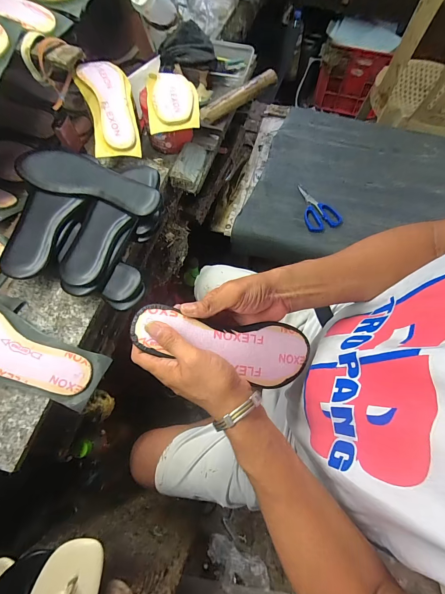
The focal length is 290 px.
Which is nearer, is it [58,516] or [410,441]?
[410,441]

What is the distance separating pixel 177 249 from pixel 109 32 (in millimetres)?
685

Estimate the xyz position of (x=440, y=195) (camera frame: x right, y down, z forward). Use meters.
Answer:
(0.595, -0.275, 0.783)

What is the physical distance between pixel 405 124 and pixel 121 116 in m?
0.965

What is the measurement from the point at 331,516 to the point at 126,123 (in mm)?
673

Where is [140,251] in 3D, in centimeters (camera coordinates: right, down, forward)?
(-16.3, -9.0, 59.4)

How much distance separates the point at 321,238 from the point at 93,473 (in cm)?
98.5

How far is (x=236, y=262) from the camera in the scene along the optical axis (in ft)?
2.918

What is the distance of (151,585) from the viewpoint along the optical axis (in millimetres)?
505

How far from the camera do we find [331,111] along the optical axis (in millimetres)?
1597

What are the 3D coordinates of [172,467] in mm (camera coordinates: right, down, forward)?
(-94, 320, 544)

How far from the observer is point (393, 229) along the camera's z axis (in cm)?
39.5

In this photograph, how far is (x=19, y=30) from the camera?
0.470m

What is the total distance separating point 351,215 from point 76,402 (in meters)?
0.741

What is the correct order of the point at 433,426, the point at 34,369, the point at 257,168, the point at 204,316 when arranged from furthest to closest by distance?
the point at 257,168 → the point at 34,369 → the point at 204,316 → the point at 433,426

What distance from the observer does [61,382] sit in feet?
1.442

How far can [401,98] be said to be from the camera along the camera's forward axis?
41.04 inches

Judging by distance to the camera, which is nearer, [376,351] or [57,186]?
[376,351]

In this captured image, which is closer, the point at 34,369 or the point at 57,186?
the point at 34,369

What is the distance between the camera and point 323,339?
42.9 centimetres

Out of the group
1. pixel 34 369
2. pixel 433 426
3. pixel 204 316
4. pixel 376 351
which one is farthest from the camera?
pixel 34 369

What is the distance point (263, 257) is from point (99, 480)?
87.8cm

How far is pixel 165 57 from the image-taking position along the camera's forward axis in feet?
2.186
